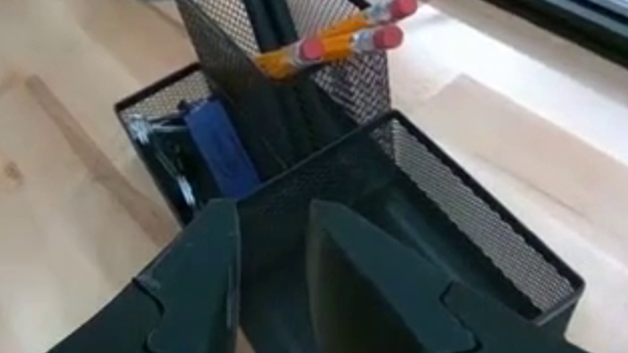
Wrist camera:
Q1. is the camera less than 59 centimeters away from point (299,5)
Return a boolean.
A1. true

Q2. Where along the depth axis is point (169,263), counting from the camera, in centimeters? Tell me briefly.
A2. In camera coordinates, point (169,263) has a depth of 7.9 centimeters.

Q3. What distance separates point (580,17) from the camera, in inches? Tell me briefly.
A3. From where the picture was taken, point (580,17) is about 13.9 inches away.

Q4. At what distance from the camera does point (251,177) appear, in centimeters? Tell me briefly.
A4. The distance between the lens and point (251,177) is 31.4 centimeters.

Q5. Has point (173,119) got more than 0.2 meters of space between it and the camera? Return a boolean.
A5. true

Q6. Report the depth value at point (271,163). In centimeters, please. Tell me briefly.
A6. The z-distance from the camera to point (271,163) is 30.2 centimeters.

